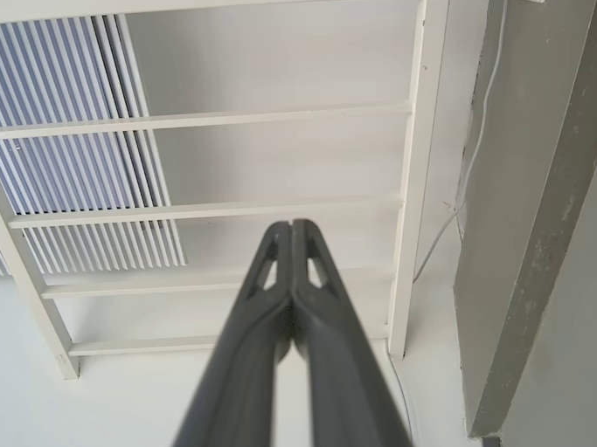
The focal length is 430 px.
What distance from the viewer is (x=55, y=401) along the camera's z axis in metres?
1.117

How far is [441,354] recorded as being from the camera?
1.134 metres

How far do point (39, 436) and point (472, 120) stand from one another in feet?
4.359

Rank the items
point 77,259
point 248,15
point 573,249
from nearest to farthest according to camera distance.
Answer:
1. point 573,249
2. point 248,15
3. point 77,259

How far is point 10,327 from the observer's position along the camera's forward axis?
117.7cm

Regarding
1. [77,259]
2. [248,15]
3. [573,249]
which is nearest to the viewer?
[573,249]

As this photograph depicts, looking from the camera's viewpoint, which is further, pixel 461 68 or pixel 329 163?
pixel 329 163

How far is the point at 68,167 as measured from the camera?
90.3 centimetres

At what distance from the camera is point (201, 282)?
990mm

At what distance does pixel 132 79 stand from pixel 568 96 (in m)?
0.740

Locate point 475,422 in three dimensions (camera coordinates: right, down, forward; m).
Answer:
(0.427, 0.480, 1.071)

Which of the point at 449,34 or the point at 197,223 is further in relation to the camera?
the point at 197,223

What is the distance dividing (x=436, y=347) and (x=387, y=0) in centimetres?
84.6

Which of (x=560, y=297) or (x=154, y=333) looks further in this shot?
(x=154, y=333)

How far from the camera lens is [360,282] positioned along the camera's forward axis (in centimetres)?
113.8

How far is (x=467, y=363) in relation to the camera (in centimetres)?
109.5

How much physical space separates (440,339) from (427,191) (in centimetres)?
38.4

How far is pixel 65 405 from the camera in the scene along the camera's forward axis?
1.114 m

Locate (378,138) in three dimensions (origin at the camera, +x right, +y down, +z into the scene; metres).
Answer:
(0.198, -0.210, 1.057)

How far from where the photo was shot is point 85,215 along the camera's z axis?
2.889 ft

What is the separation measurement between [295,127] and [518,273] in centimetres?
57.2

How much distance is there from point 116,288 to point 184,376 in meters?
0.310

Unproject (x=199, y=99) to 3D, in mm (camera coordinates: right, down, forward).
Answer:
(-234, -294, 987)
